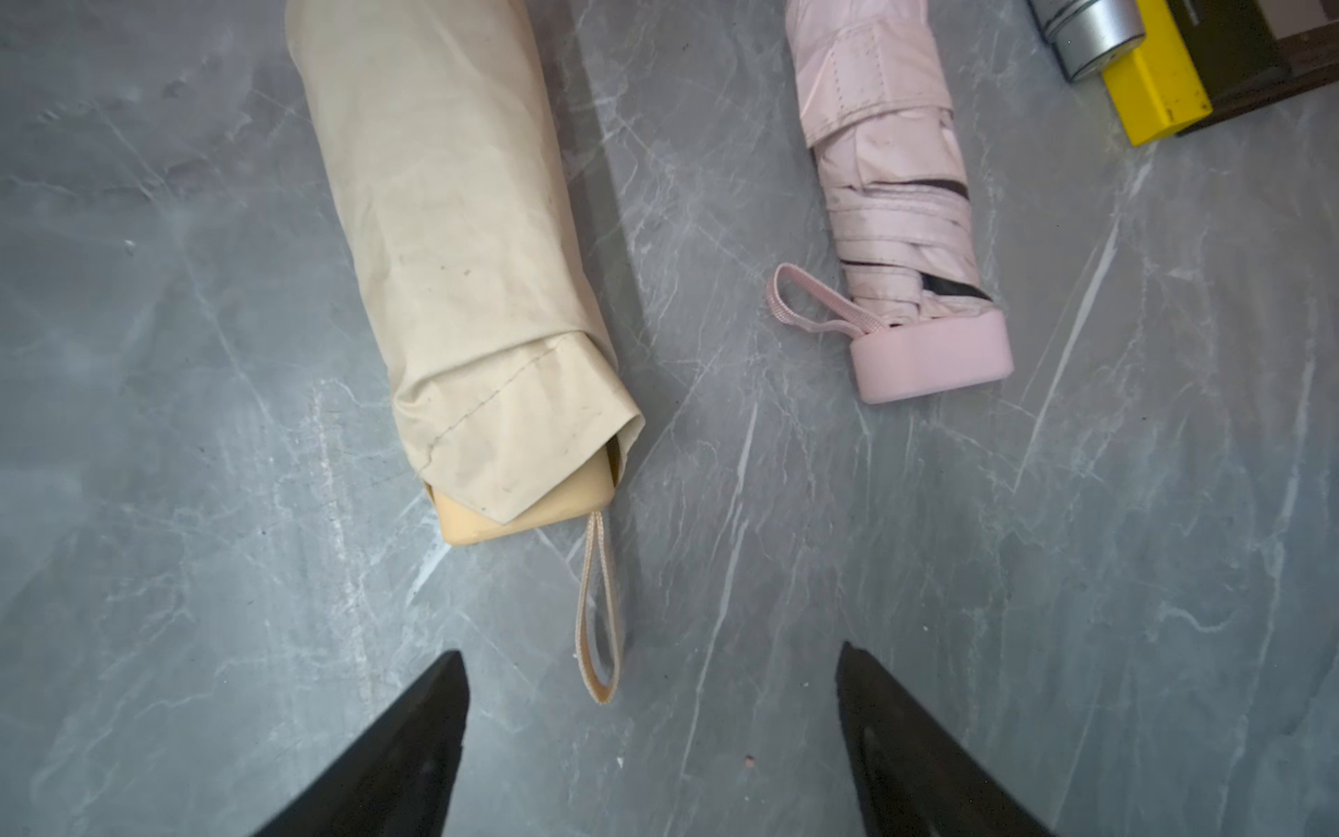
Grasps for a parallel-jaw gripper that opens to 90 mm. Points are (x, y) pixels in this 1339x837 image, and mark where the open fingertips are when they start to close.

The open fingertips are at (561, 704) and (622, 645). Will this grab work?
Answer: Yes

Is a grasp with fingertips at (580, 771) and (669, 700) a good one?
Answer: No

